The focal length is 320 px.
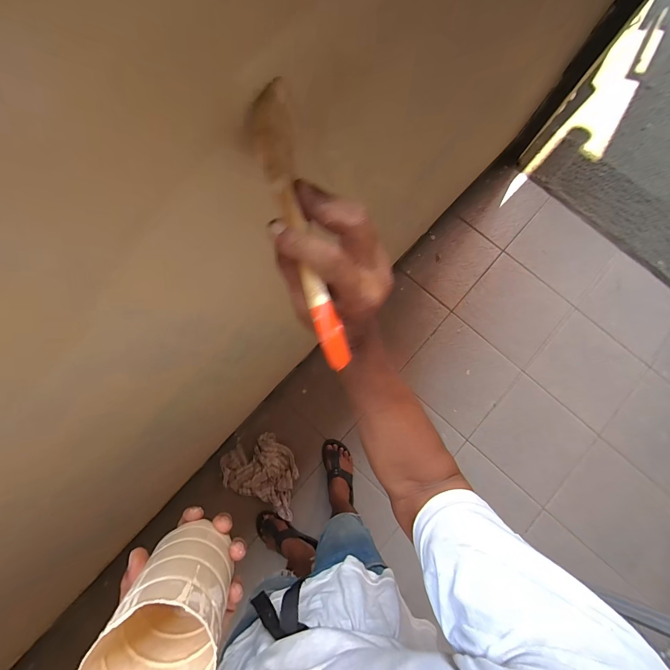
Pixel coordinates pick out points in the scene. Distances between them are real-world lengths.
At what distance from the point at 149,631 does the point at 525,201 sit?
5.958ft

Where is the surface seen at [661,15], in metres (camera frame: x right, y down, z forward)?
(1.506, -1.470, 1.468)

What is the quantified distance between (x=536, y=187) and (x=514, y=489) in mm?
1335

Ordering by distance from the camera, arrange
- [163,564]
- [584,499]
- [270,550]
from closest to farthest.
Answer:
1. [163,564]
2. [270,550]
3. [584,499]

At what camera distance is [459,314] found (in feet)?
4.844

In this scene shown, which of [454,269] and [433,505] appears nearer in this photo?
[433,505]

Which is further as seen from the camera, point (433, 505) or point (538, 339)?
point (538, 339)

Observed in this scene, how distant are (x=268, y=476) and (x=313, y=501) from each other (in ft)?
0.671

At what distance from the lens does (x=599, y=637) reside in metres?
0.201

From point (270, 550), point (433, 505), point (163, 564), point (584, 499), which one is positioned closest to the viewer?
point (163, 564)

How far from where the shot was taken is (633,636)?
0.204 metres

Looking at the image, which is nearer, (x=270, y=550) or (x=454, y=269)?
(x=270, y=550)

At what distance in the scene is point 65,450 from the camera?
46.44 inches

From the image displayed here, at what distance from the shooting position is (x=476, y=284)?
149.5 centimetres

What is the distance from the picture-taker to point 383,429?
1.152ft

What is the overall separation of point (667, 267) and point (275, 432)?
1.853 m

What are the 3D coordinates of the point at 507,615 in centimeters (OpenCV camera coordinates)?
(12.1, 19.6, 22.2)

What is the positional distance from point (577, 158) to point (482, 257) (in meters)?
0.595

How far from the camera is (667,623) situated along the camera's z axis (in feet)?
2.677

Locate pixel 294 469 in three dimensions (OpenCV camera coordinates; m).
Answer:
(-0.164, 0.544, 1.289)

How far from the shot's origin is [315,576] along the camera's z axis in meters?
0.534

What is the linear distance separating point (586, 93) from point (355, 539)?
2.081 meters

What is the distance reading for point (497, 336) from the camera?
1.417 meters
